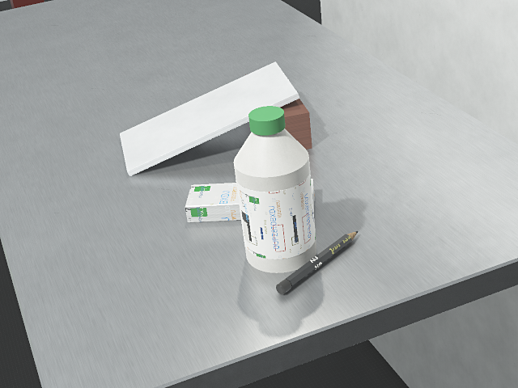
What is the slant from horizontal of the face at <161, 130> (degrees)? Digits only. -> 15
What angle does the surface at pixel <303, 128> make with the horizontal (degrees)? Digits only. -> 90
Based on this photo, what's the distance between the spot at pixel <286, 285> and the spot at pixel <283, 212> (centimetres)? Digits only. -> 6.3
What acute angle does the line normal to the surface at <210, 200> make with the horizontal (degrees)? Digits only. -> 90
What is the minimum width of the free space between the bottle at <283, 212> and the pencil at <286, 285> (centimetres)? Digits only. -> 0.4
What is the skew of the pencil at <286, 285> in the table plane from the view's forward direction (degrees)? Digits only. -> 46
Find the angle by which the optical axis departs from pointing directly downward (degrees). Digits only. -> 60
